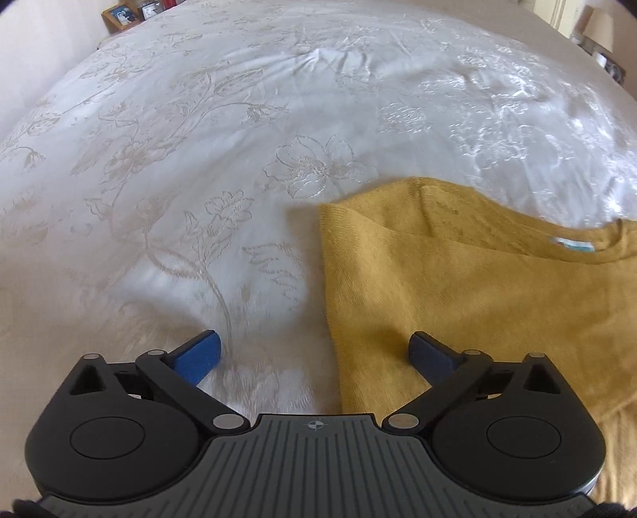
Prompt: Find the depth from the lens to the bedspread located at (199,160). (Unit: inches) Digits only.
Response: 8.2

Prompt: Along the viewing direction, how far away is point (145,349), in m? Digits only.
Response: 0.134

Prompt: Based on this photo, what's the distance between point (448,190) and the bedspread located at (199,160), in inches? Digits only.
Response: 7.3

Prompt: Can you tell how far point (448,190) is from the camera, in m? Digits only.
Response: 0.182

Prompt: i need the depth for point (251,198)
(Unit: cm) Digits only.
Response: 18.4

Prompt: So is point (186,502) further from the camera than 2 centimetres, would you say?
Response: Yes.

